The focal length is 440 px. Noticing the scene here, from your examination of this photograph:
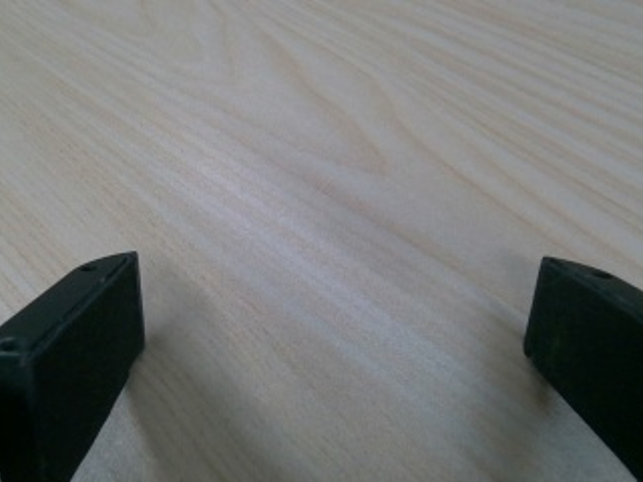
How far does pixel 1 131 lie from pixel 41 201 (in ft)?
0.103

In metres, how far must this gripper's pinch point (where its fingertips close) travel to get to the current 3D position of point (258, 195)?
0.027

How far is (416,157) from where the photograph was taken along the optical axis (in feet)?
0.420

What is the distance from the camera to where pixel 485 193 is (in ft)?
0.405

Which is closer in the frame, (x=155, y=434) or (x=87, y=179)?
(x=155, y=434)

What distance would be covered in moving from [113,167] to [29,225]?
0.027m

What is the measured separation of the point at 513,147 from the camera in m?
0.132

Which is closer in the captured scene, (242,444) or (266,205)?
(242,444)

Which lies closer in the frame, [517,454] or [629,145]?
[517,454]

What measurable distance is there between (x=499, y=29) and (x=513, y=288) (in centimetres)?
9.8

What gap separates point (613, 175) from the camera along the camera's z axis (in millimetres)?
129

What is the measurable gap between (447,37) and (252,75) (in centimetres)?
6.9

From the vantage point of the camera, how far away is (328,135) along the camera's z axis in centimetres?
13.0

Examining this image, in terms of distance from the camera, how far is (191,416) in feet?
0.300

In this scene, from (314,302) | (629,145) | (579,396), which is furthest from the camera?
(629,145)

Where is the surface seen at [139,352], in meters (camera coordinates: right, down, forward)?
(-0.041, 0.025, 0.096)

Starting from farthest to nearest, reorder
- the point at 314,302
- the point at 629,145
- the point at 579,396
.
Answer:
1. the point at 629,145
2. the point at 314,302
3. the point at 579,396

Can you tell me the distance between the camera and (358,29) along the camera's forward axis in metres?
0.152

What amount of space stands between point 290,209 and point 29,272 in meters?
0.068

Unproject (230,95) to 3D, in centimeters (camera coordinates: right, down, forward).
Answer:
(-2.9, -4.6, 13.5)

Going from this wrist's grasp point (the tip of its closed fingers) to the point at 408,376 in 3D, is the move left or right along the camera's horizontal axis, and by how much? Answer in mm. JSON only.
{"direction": "right", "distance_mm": 19}

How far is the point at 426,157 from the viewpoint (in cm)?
12.8

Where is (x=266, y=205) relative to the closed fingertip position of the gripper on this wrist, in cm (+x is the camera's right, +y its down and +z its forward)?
(-1.6, -1.6, 0.4)

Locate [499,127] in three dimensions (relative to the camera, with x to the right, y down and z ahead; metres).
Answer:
(0.053, -0.034, 0.135)

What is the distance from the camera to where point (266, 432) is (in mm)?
91

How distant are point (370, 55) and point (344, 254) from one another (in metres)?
0.074

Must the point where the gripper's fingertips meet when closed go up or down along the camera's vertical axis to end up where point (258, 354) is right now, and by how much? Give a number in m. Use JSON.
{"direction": "down", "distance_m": 0.019}
